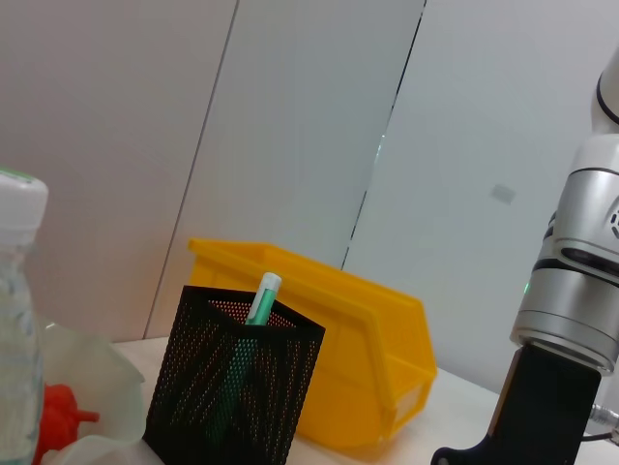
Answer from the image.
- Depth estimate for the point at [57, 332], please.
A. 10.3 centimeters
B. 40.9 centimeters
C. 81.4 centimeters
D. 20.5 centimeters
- B.
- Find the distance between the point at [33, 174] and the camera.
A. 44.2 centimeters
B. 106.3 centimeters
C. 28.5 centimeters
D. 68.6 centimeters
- A.
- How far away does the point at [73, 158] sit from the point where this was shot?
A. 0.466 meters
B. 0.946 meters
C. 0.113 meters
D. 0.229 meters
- A.
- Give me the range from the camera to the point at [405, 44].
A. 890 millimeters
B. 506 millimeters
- A.
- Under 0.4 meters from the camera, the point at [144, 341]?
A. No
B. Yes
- A.
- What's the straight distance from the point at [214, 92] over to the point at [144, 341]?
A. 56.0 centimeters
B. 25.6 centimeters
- B.
